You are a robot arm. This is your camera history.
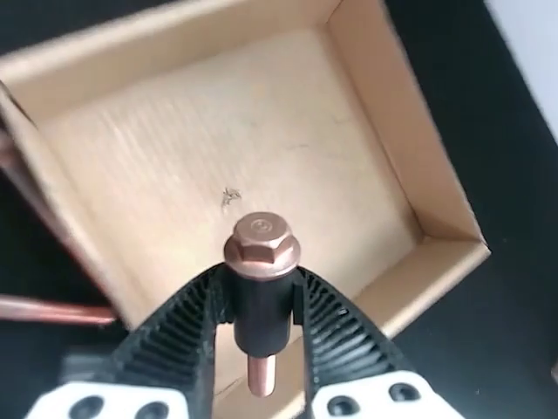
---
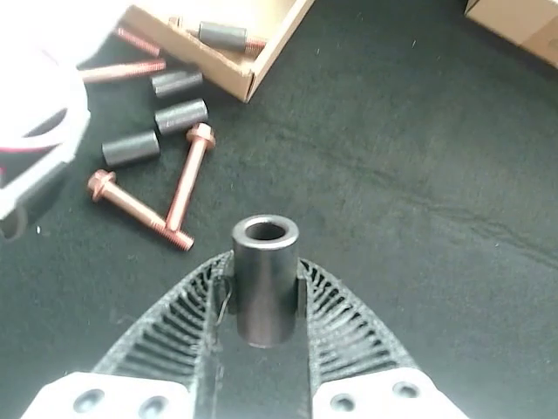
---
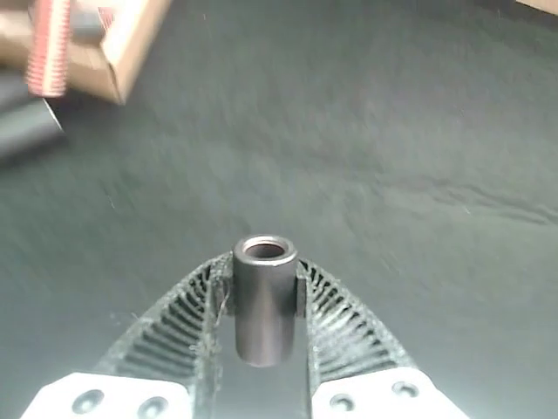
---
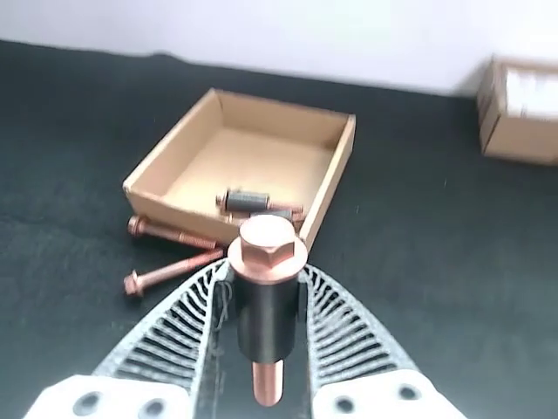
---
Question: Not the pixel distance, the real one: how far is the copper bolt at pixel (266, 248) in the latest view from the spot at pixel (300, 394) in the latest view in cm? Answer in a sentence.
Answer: Measured point to point, the copper bolt at pixel (266, 248) in the latest view and the spot at pixel (300, 394) in the latest view are 19.6 cm apart.

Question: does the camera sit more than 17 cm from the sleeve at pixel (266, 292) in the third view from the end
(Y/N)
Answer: N

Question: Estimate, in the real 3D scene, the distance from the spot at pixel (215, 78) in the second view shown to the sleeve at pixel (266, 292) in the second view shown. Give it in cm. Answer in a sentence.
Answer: The real-world distance between the spot at pixel (215, 78) in the second view shown and the sleeve at pixel (266, 292) in the second view shown is approximately 24.0 cm.

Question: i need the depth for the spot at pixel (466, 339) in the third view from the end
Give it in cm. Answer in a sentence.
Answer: Measured from the camera, the spot at pixel (466, 339) in the third view from the end is 30.9 cm away.

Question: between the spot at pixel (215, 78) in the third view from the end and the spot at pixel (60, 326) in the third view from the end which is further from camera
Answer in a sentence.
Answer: Looking at the spot at pixel (215, 78) in the third view from the end and the spot at pixel (60, 326) in the third view from the end, the one further back is the spot at pixel (215, 78) in the third view from the end.

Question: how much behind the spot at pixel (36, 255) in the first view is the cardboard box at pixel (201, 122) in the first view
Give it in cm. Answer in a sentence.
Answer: Behind the spot at pixel (36, 255) in the first view, at a greater camera distance, sits the cardboard box at pixel (201, 122) in the first view, by 3.2 cm.

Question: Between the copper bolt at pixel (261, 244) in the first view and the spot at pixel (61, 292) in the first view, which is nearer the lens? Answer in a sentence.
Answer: Of the spot at pixel (61, 292) in the first view and the copper bolt at pixel (261, 244) in the first view, the shallower in depth is the copper bolt at pixel (261, 244) in the first view.

